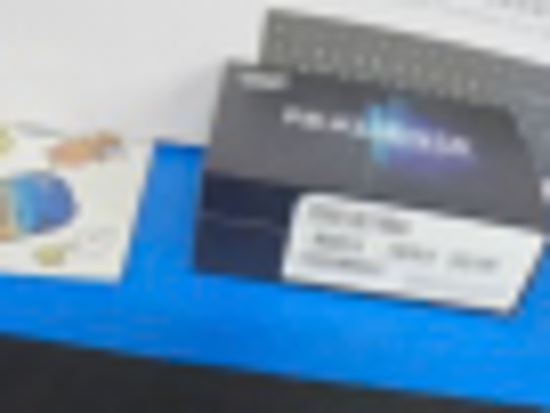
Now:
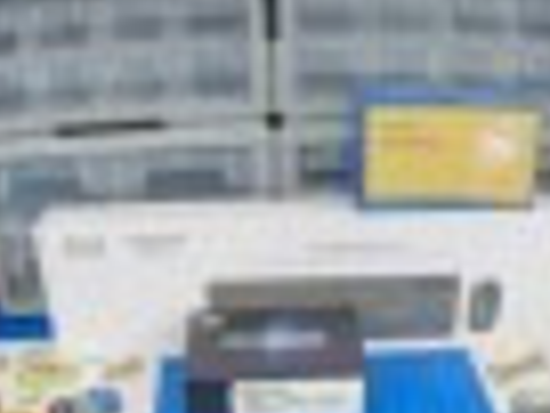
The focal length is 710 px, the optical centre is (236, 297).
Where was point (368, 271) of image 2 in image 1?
[549, 55]
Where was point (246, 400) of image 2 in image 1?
[316, 235]
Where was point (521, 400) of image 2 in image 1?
out of view
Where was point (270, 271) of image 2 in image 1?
[388, 13]
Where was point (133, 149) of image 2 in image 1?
out of view
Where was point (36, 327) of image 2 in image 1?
out of view
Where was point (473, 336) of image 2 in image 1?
out of view
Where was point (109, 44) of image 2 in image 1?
out of view
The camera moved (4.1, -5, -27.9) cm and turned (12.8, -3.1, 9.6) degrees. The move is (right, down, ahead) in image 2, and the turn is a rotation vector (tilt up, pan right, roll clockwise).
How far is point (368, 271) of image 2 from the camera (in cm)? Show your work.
Same point in image 1: (549, 55)
Lens distortion: too large to triangulate
Depth by eye ≈ 59.9 cm
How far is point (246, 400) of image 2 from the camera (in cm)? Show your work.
Same point in image 1: (316, 235)
Lens distortion: small
With the camera's turn undone = (316, 235) rotated by (-12.8, 3.1, -9.6) degrees = (357, 378)
Parallax in x = 357 - 246 = 111 px
Pixels from centre = 357 - 236 = 121 px
Depth = (focal length · move right - pixels from centre · move ahead) / parallax = (710 · 4.1 - 121 · (-27.9)) / 111 = (2911 - (-3375.9)) / 111 = 6286.9 / 111 = 56.6 cm
